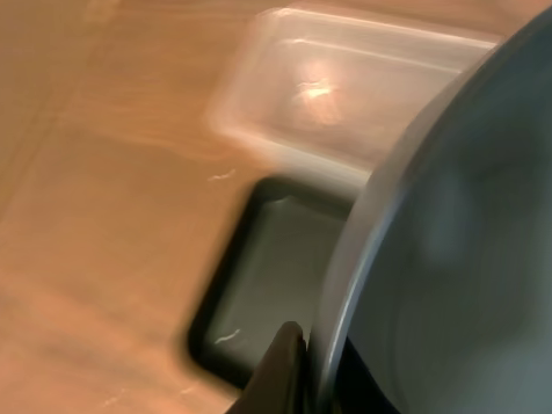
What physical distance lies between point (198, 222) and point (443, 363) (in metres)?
0.332

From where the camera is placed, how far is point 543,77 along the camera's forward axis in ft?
0.339

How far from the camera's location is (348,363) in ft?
0.224

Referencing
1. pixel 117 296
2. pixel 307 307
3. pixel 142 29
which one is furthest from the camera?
pixel 142 29

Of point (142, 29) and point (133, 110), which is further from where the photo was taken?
point (142, 29)

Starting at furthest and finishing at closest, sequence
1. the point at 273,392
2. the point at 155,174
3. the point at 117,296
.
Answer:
1. the point at 155,174
2. the point at 117,296
3. the point at 273,392

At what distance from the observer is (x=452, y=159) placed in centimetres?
10.7

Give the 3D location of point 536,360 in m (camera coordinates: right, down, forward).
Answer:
(0.093, 0.055, 0.125)

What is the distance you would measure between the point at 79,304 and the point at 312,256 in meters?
0.269

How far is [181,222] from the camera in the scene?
424 millimetres

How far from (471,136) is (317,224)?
26.5cm

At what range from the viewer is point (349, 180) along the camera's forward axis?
36.8 centimetres

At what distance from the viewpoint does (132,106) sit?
508mm

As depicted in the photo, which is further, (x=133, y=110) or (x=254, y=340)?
(x=133, y=110)

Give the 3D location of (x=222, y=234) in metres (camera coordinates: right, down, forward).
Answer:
(-0.055, 0.029, 0.403)

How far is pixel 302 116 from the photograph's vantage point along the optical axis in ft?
1.357

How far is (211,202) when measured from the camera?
0.420m

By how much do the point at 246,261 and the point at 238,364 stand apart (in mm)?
96

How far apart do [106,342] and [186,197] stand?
0.172 m

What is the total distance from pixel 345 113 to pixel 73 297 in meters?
0.362

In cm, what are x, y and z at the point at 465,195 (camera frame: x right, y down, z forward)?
(5.9, -0.4, 11.1)

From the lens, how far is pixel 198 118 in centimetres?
46.4

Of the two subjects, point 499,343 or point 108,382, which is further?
point 108,382
